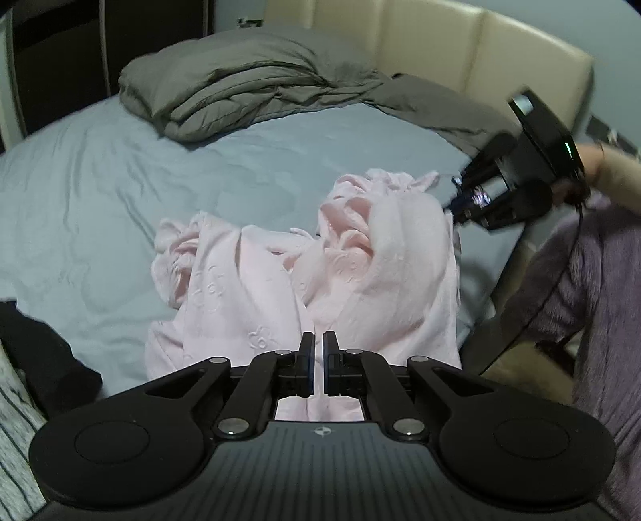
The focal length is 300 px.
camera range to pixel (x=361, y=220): 37.4 centimetres
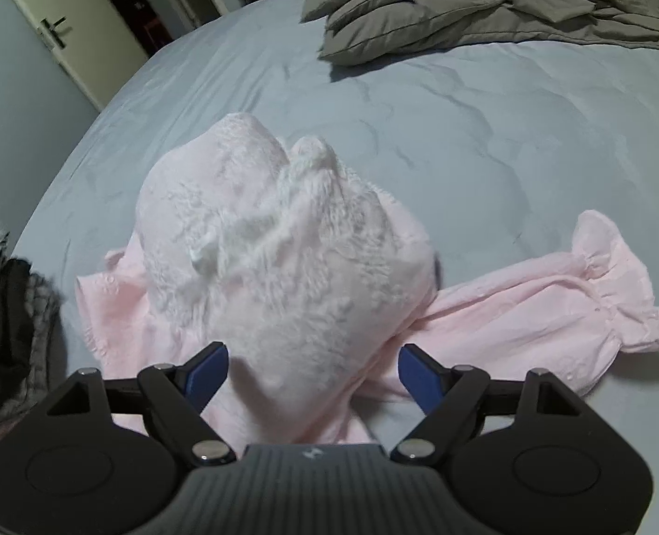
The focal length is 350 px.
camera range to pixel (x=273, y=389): 17.2 centimetres
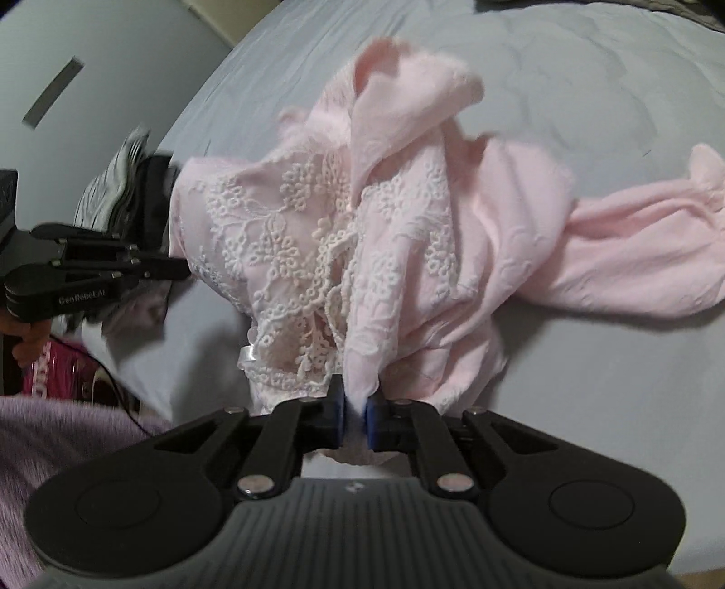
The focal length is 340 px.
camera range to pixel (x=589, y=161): 22.2 centimetres
